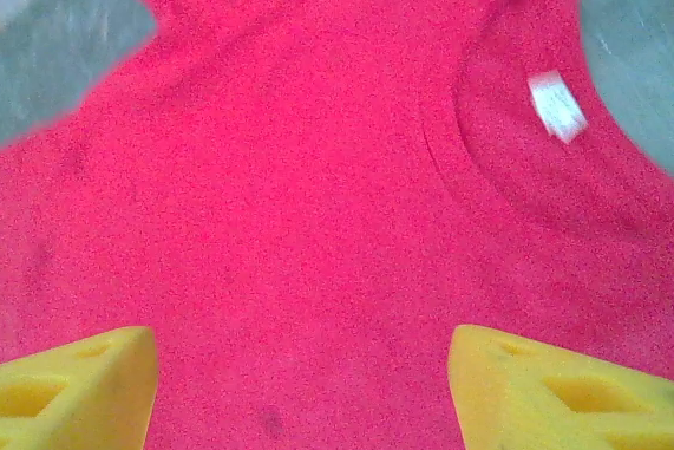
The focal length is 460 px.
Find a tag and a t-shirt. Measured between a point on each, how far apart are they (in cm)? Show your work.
Tag: pixel (560, 112), depth ≈ 24.7 cm
T-shirt: pixel (321, 180), depth ≈ 30.8 cm
Gap across the image ≈ 13.1 cm
Depth gap = 30.8 − 24.7 = 6.1 cm
Straight-line distance = √(gap across the image² + depth gap²) = √(13.1² + 6.1²) = 14.5 cm
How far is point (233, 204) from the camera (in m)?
0.339
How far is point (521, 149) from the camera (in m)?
0.255
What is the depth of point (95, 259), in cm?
40.4
